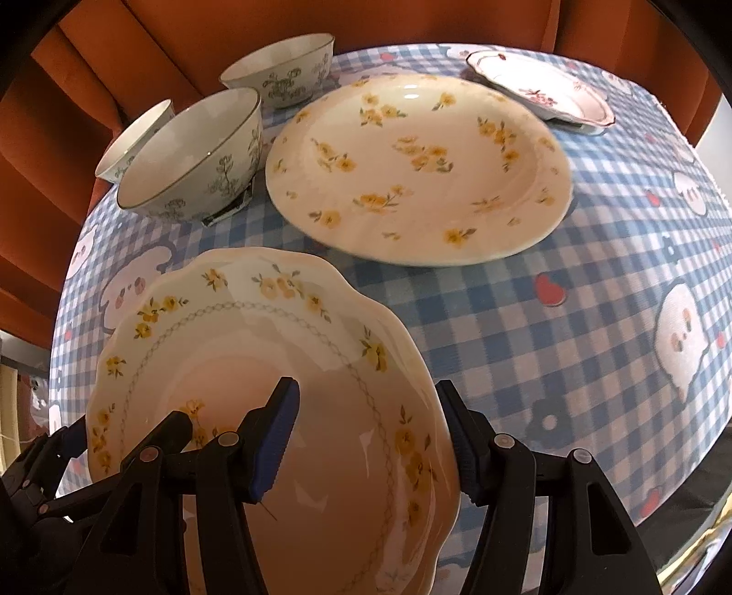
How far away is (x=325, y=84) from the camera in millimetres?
251

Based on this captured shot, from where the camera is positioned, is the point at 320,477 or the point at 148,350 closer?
the point at 320,477

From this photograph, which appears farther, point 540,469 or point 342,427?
point 342,427

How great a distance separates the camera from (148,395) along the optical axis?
13.3 centimetres

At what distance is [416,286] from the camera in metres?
0.153

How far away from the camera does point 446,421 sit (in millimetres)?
84

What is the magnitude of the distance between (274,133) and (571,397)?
1.048 ft

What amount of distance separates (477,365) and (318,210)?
11.4cm

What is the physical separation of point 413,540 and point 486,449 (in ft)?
0.149

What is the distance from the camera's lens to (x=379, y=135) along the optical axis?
188 millimetres

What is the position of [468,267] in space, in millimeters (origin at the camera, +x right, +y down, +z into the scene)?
(60, -27, 152)

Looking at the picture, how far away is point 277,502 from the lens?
11.1 cm

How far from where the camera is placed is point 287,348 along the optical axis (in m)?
0.133

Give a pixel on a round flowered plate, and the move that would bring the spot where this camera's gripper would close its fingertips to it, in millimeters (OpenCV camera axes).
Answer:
(417, 168), offset (36, -137, 44)

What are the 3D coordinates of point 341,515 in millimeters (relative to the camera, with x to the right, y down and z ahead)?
(-10, 90, 102)

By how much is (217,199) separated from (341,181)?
0.269 ft

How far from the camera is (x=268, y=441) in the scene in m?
0.076

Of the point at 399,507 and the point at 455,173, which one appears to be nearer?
the point at 399,507
